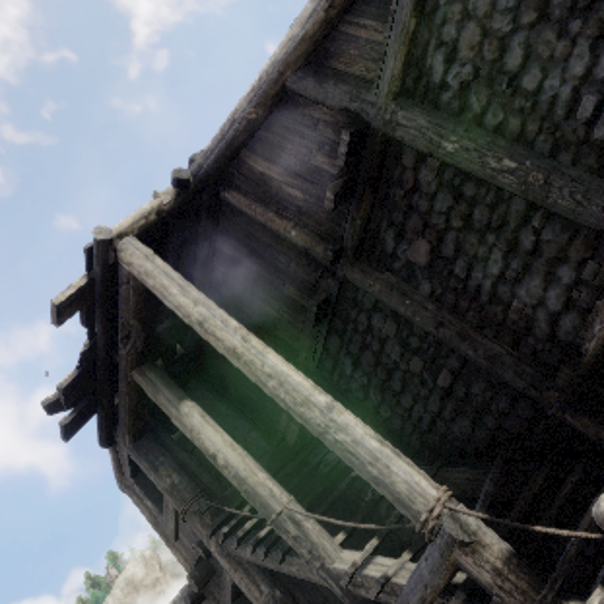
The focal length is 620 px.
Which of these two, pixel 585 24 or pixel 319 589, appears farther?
pixel 319 589

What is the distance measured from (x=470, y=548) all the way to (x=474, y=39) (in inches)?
187

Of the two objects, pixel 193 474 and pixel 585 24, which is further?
pixel 193 474

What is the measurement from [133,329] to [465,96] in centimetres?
577

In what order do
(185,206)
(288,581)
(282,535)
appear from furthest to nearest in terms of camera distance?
(288,581) > (185,206) > (282,535)

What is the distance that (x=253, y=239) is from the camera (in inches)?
396

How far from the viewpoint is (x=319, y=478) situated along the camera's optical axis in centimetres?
1058

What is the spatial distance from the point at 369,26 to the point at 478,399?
15.7 ft

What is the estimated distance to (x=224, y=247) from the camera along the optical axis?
10640 millimetres

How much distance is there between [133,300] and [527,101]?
567 centimetres

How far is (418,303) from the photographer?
8372mm

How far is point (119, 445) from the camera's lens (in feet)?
41.6

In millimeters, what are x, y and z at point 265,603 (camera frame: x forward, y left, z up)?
(10385, 678, -4360)

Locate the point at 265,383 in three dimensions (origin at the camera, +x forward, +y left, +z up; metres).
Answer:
(7.50, 0.47, -0.88)

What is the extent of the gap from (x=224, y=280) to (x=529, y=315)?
524 centimetres

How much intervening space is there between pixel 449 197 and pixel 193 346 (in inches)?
272

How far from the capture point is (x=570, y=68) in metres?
5.84

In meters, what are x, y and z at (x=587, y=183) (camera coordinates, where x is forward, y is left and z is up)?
(6.21, -2.56, 1.15)

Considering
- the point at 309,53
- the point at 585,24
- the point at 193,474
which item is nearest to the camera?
the point at 585,24

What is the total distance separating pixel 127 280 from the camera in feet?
28.6

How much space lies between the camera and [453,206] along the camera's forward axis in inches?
293

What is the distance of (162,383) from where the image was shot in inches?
388

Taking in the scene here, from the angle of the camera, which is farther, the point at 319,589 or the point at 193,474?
the point at 193,474
